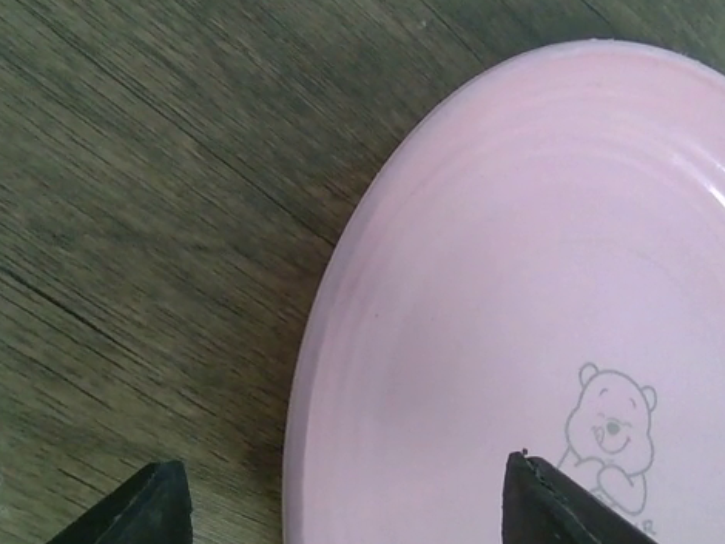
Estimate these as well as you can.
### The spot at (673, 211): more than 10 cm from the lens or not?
yes

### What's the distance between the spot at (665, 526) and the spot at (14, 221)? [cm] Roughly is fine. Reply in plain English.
I'd say 19 cm.

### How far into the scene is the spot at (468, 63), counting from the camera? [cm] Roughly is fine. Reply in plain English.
Somewhere near 16 cm.

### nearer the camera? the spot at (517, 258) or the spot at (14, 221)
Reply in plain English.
Looks like the spot at (14, 221).

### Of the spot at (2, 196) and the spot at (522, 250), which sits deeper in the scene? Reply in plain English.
The spot at (522, 250) is the more distant one.

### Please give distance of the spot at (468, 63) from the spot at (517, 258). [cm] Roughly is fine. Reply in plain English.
Just about 5 cm.

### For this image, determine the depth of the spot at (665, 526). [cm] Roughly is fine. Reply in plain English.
Depth: 18 cm.

